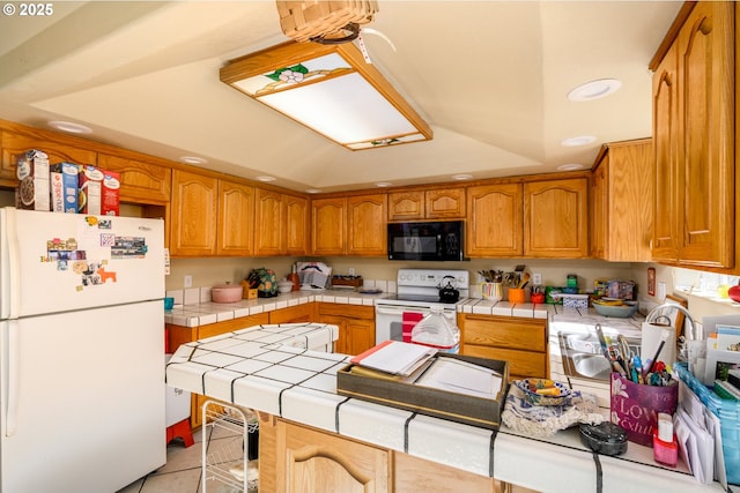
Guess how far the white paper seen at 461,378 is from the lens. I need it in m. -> approximately 1.14m
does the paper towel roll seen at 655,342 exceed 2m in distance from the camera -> no
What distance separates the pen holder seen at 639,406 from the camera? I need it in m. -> approximately 0.94m
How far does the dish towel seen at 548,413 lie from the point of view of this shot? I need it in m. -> approximately 0.99m
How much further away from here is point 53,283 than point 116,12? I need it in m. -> approximately 0.60m
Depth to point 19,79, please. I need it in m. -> approximately 1.69m
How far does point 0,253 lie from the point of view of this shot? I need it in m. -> approximately 1.79m
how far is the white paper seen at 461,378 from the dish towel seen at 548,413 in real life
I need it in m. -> approximately 0.24m
